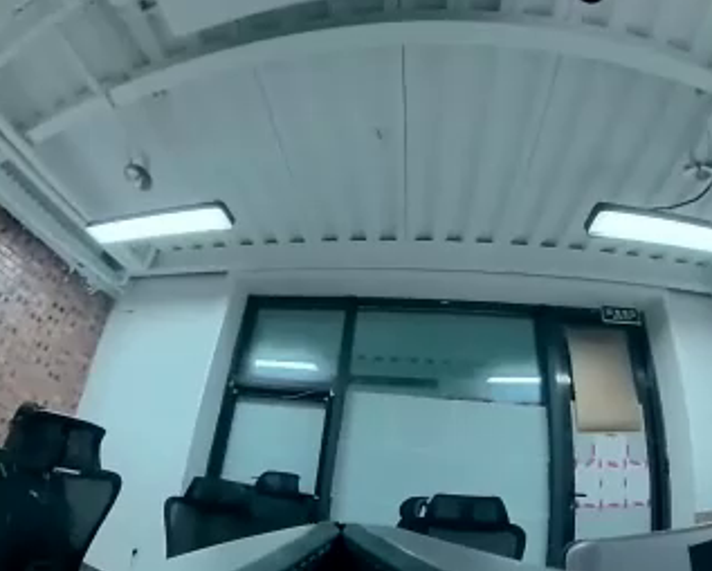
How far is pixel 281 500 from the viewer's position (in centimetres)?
187.1

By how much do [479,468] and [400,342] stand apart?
1.126 meters

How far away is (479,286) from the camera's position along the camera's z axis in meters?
2.593

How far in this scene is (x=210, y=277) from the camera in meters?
2.848

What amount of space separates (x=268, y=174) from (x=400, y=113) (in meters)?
0.933

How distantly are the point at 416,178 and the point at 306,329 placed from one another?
147.6 centimetres

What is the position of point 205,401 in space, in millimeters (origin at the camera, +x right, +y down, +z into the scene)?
(-1109, 818, 2228)

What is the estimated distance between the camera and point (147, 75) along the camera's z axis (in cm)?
143.7

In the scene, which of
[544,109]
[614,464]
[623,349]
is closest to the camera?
[544,109]

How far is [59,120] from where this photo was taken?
1.563 metres

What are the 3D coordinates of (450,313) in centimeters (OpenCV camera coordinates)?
(78.3, 21.7, 276.6)

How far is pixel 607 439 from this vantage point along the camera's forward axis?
6.568ft

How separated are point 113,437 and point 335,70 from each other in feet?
9.461

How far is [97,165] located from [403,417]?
9.590ft

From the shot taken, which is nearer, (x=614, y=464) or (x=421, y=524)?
(x=421, y=524)

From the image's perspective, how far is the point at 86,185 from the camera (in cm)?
225.9

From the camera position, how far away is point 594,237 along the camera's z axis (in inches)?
90.41

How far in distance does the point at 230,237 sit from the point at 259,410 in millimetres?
1460

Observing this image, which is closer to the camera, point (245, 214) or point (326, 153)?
point (326, 153)

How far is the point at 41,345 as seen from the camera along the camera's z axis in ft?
6.706

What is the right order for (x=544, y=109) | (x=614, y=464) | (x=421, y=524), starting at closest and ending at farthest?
1. (x=421, y=524)
2. (x=544, y=109)
3. (x=614, y=464)

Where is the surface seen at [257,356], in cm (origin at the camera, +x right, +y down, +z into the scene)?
(-83.6, 58.0, 273.0)
